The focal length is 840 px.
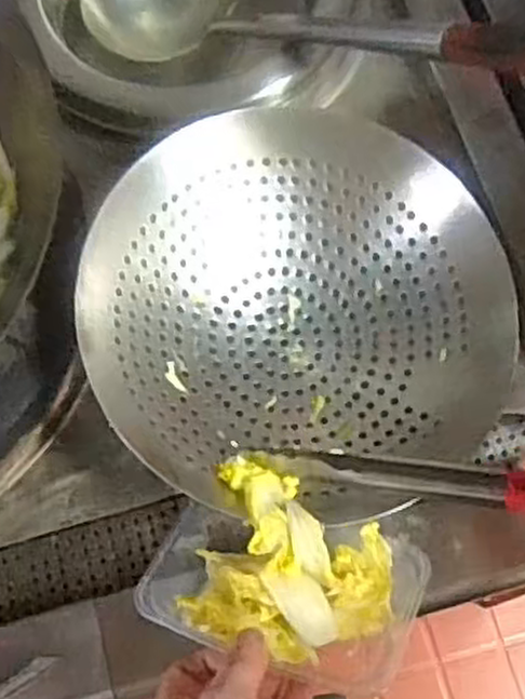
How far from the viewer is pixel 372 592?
0.505 meters

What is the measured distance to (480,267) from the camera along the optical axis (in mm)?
599

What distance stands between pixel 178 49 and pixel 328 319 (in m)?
0.312

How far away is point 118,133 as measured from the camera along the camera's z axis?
28.82 inches

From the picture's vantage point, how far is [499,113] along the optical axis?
0.669m

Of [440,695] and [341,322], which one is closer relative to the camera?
[341,322]

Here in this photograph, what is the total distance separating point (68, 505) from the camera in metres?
0.614

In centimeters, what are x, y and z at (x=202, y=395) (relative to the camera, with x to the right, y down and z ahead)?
(-4.3, 3.4, 59.8)

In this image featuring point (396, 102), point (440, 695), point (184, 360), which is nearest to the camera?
point (184, 360)

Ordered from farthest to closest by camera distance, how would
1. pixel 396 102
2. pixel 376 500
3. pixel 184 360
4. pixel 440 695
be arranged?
pixel 440 695 → pixel 396 102 → pixel 184 360 → pixel 376 500

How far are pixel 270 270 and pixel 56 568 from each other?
27.2 centimetres

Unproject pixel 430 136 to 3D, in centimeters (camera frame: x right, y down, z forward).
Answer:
(13.9, -17.5, 71.1)

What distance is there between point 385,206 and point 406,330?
92 millimetres

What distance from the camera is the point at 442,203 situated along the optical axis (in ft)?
1.993

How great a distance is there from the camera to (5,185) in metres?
0.601

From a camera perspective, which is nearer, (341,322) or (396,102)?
(341,322)

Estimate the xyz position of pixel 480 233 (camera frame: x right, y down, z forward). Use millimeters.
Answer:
(152, -80, 596)

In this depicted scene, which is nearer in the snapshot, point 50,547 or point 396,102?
point 50,547

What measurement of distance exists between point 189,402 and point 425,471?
0.558 ft

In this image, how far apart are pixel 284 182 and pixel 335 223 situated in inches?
1.92

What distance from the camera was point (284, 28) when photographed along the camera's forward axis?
2.207 ft

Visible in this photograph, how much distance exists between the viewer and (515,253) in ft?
2.106

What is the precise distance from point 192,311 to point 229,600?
0.714ft
